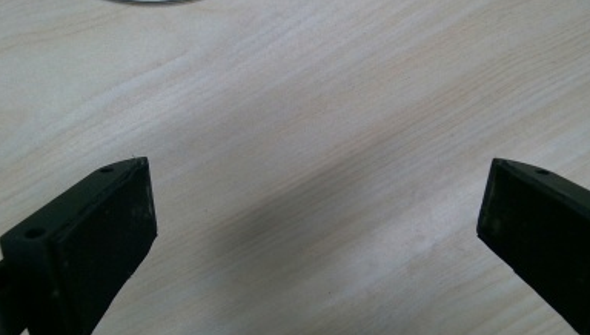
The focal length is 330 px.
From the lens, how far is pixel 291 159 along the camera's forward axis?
0.476 ft

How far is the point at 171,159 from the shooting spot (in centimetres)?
14.2

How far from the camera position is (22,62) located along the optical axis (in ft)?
0.46

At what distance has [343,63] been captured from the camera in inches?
5.81

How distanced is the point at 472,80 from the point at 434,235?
7.3cm

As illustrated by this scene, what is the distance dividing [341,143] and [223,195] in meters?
0.06

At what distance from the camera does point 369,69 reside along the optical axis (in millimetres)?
148

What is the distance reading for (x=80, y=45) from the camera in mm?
141

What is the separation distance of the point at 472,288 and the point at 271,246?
3.58 inches

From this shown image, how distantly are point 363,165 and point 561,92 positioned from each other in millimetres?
101

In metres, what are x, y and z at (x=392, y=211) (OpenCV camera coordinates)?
(0.043, 0.019, 0.147)

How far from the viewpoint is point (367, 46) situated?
0.489 ft

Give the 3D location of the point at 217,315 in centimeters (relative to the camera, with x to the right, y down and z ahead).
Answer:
(-3.2, 6.1, 13.7)

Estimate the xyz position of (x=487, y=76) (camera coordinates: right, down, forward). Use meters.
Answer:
(0.089, -0.042, 0.153)

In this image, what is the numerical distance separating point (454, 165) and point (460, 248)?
1.46 inches

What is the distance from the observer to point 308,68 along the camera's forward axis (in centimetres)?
14.7

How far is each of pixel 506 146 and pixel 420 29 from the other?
67mm

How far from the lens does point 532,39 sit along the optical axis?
15.6 centimetres
